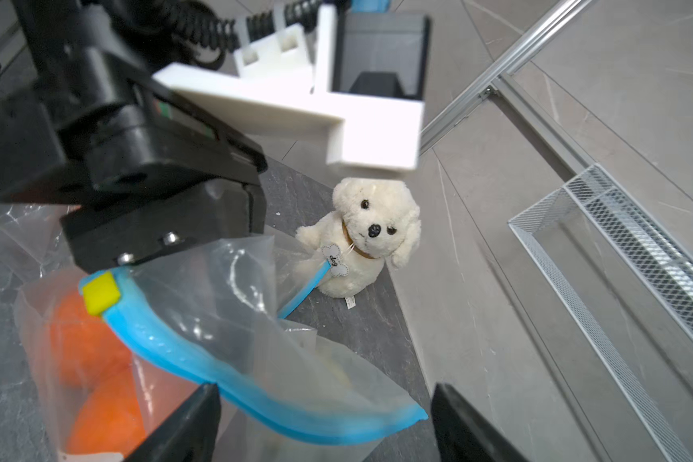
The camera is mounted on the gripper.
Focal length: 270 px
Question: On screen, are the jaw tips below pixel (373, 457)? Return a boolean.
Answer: false

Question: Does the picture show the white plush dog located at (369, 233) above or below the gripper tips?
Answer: above

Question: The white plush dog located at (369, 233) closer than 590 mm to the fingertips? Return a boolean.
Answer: true

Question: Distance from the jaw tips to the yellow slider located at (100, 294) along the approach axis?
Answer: 0.7 in

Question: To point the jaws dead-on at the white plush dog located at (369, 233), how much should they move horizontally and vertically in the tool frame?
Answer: 1.9 in right, then 2.7 in down

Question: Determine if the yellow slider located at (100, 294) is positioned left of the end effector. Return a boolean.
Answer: true

